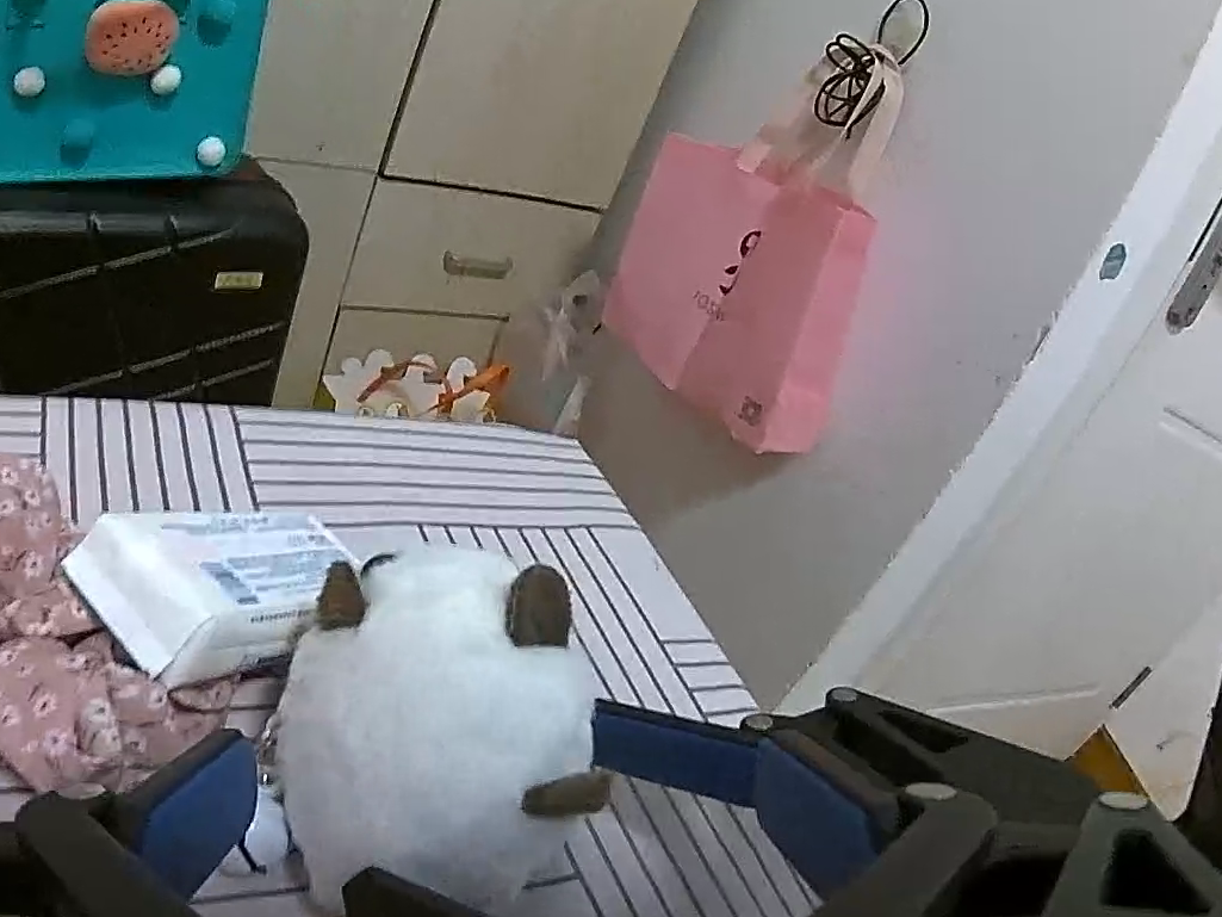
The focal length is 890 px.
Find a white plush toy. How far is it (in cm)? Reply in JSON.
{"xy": [429, 730], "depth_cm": 16.8}
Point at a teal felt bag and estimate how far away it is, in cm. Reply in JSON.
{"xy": [95, 86], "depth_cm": 63.6}
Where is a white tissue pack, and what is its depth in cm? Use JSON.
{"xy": [215, 587], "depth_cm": 19.6}
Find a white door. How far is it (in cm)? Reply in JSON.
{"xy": [1204, 396], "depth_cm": 77.7}
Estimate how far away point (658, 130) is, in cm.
110.9
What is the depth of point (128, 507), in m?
0.27
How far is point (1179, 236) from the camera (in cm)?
60.0
